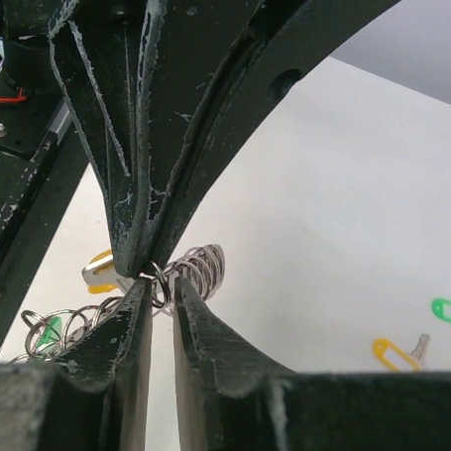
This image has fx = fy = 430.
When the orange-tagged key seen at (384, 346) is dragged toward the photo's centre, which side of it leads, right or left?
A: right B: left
B

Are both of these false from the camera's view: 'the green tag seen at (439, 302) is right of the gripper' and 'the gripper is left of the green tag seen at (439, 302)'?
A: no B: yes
A

